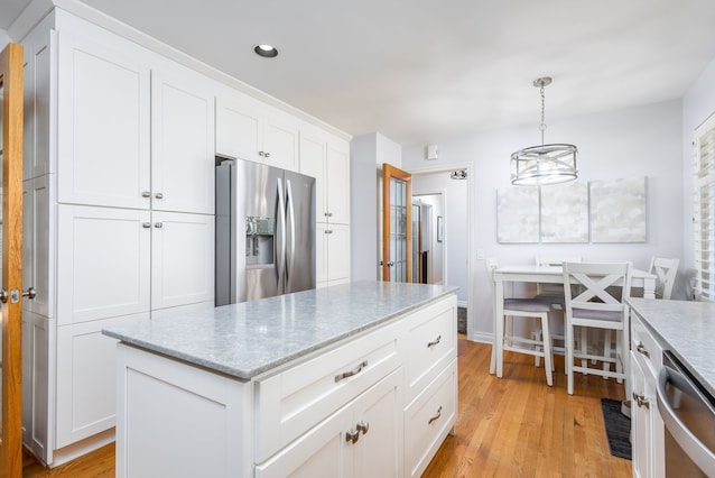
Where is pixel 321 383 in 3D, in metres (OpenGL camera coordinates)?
(-0.10, -0.40, -0.98)

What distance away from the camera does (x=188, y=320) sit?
125cm

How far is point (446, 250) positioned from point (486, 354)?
2.86 meters

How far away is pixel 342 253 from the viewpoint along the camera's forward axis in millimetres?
3922

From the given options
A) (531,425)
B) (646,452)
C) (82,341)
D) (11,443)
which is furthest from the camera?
(531,425)

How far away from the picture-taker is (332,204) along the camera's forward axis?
379 centimetres

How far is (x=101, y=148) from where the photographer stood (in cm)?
192

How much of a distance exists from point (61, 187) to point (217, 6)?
48.8 inches

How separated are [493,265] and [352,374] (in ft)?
8.53

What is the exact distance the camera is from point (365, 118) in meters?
3.54

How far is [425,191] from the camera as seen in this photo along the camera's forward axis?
20.6ft

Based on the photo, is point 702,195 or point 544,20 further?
point 702,195

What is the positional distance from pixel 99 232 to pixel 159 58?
45.7 inches

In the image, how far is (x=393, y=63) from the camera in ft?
8.12

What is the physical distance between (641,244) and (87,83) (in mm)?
4357

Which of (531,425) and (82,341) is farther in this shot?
(531,425)

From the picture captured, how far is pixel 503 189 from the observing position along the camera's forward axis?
12.6ft

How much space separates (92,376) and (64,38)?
5.77ft

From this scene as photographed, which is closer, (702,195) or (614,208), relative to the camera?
(702,195)

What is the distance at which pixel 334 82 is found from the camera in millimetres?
2769

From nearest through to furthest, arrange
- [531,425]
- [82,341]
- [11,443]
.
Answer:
[11,443]
[82,341]
[531,425]

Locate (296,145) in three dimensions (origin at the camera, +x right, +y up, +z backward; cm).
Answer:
(-58, 89, -331)

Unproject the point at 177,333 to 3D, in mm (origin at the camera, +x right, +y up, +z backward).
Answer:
(-545, -286, -1061)
